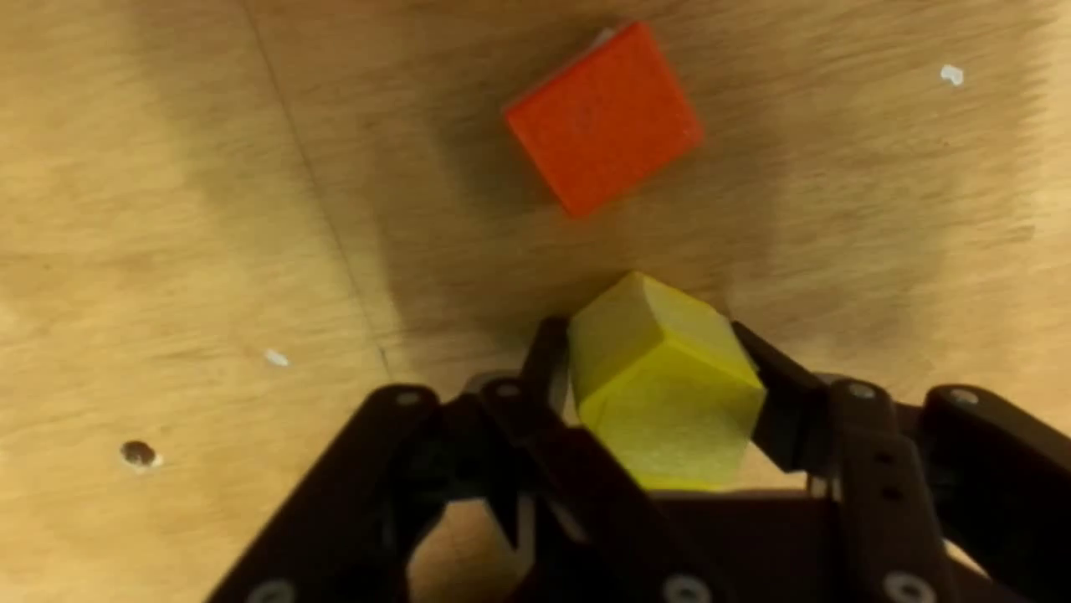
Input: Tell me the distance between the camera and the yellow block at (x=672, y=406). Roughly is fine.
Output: 13 centimeters.
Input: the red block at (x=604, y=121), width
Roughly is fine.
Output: 3 centimeters.
